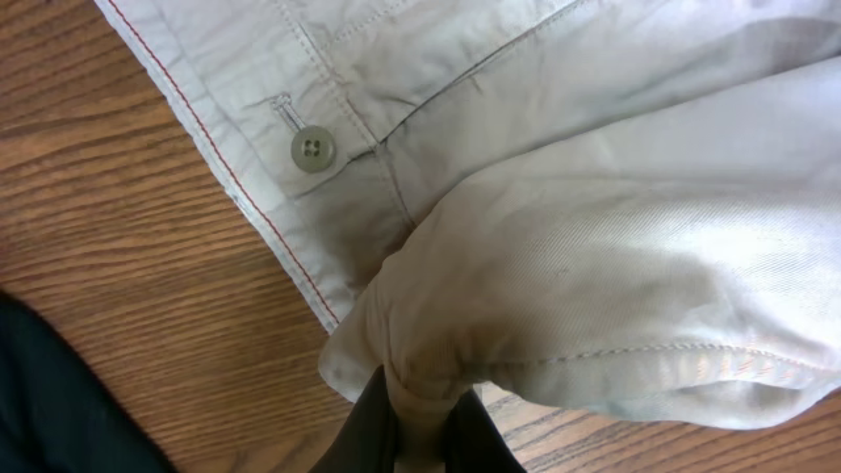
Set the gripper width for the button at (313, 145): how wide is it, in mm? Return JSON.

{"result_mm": 17}

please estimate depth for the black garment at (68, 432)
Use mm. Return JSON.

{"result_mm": 180}

